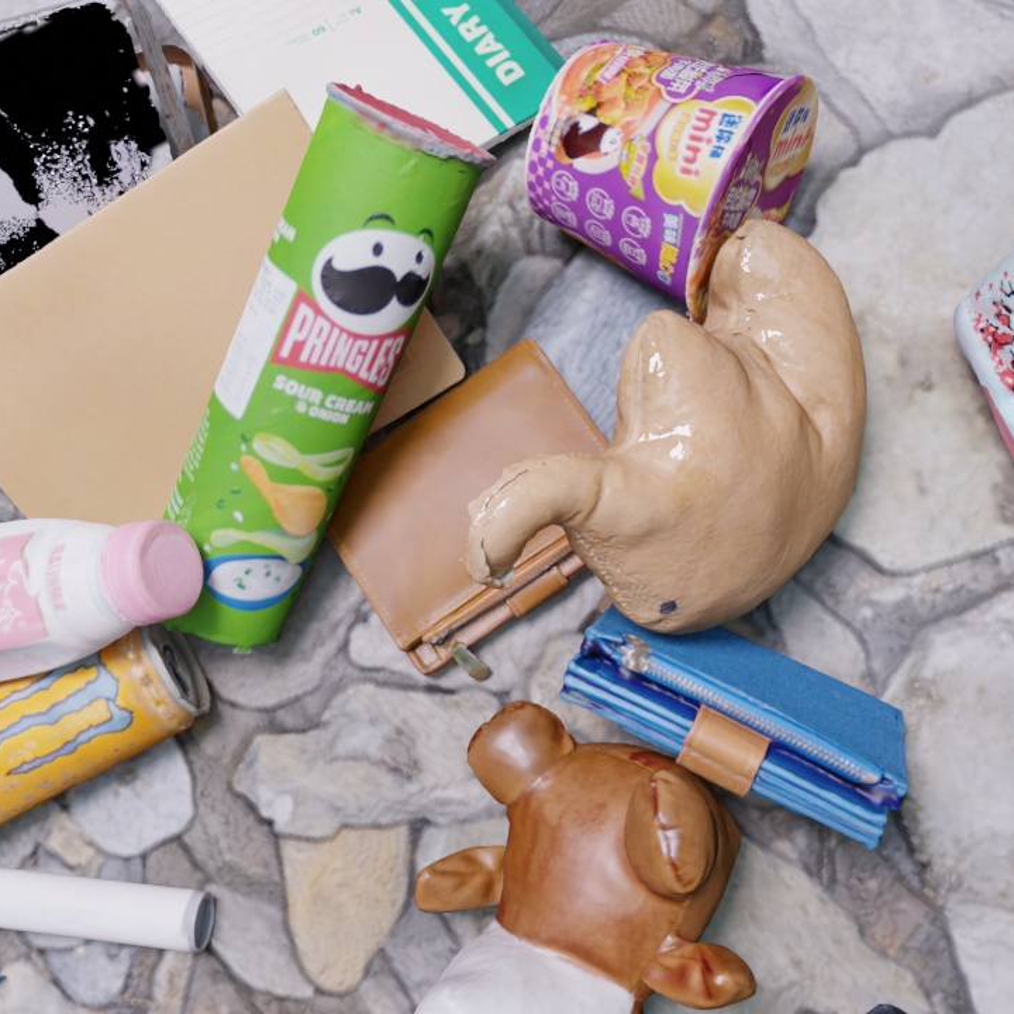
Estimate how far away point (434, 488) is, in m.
0.57
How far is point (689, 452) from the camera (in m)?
0.46
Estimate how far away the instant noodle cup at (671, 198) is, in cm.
57.6
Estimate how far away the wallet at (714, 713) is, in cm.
52.3
